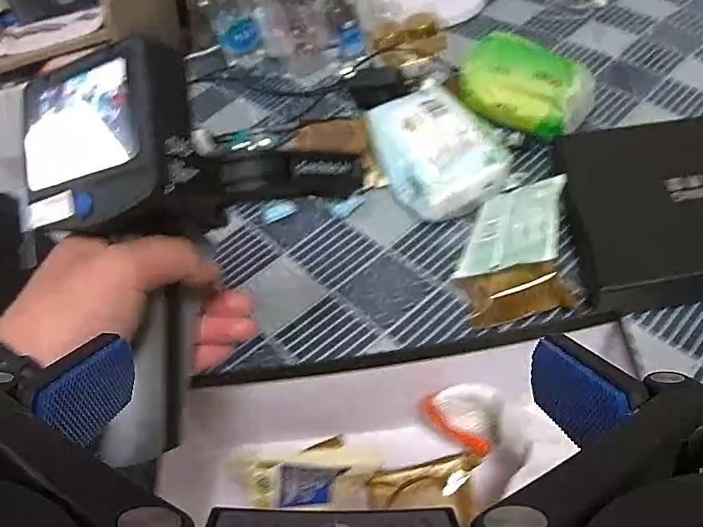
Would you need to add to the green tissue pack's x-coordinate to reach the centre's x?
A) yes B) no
B
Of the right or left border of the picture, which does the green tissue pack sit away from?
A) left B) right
A
